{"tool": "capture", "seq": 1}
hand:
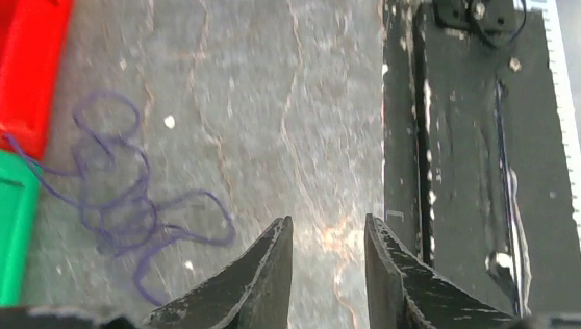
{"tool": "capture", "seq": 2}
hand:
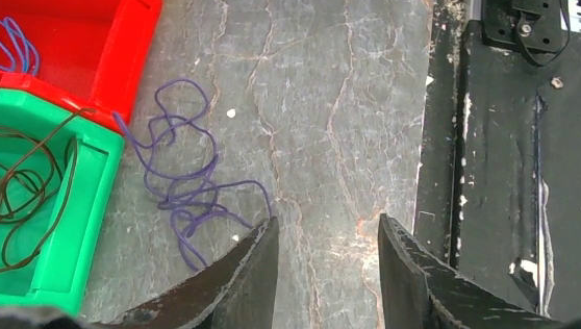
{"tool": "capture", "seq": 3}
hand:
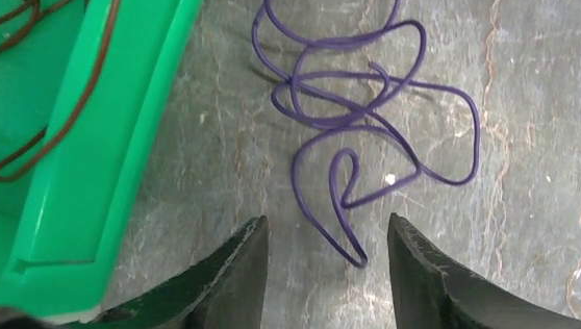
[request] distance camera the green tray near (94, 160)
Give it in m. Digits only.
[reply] 0.125
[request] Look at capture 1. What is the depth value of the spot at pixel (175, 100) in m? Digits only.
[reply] 0.320
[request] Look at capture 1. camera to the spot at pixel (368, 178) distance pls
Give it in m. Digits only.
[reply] 0.313
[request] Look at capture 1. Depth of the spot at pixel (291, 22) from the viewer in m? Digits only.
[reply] 0.353
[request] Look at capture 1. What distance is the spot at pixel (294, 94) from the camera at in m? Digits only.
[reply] 0.331
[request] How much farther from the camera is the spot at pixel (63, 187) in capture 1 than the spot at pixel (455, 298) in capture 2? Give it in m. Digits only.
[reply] 0.213
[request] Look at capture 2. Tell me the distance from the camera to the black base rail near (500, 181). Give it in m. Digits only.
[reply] 0.333
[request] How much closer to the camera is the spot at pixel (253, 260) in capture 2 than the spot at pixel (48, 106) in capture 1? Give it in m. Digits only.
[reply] 0.176
